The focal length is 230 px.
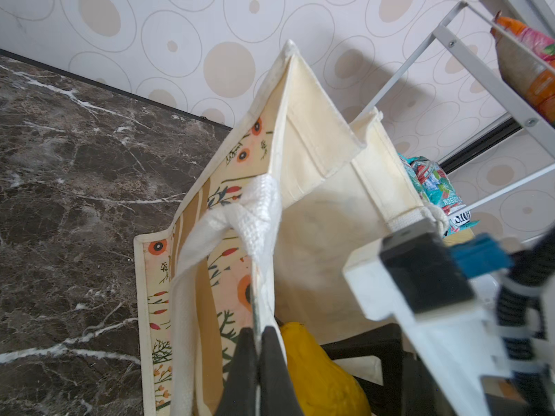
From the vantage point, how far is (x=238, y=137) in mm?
160

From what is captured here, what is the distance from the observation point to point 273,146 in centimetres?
12.6

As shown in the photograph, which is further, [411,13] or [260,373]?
[411,13]

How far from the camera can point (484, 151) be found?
76.7 centimetres

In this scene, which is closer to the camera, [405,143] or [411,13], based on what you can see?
[411,13]

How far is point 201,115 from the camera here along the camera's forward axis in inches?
20.61

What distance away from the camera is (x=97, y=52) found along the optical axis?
0.38 metres

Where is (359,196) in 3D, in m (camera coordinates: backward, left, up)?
(-0.219, -0.073, 0.010)

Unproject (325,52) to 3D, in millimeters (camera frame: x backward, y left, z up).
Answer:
(-477, -92, 291)

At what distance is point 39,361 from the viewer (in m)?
0.20

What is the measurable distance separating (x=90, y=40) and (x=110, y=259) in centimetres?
35.9

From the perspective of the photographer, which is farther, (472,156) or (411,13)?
(472,156)

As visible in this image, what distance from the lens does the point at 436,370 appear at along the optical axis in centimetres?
11.6

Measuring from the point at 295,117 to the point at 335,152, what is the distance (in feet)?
0.12

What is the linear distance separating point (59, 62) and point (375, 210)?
560 millimetres

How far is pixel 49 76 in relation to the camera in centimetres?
34.9

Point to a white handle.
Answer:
(201, 252)

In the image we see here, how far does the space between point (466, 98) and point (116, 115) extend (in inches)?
31.64
